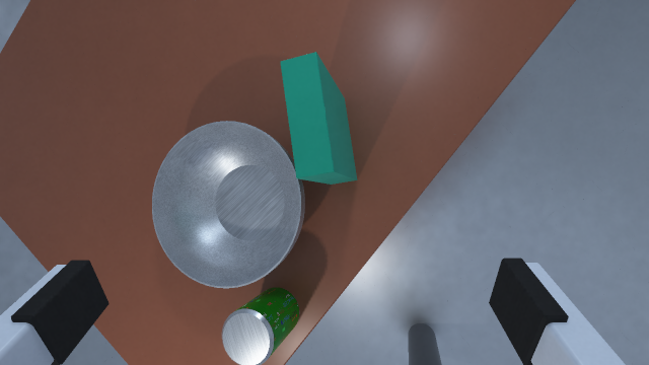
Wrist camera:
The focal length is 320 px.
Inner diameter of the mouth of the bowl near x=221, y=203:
231 millimeters
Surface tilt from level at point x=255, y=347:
0 deg
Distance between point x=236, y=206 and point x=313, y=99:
270 millimeters
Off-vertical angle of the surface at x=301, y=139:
90 deg
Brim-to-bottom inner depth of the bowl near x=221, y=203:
81 millimeters
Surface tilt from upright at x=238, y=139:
37 deg
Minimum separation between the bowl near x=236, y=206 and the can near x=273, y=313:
25 millimeters
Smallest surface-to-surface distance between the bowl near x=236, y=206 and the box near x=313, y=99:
24 millimeters
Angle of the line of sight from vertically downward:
14 deg
